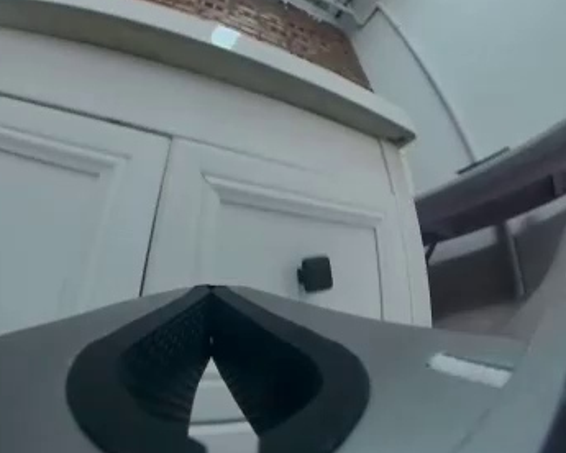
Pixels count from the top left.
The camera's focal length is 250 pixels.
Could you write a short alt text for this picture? A gripper's dark fingers in front of a white paneled cabinet, with a brick wall above it.
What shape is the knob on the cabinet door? The knob looks roughly square with slightly rounded corners.
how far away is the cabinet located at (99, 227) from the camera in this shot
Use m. 0.144
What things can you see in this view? Gripper fingers, white cabinet, dark knob, brick wall, pale wall
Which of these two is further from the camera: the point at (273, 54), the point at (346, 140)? point at (346, 140)
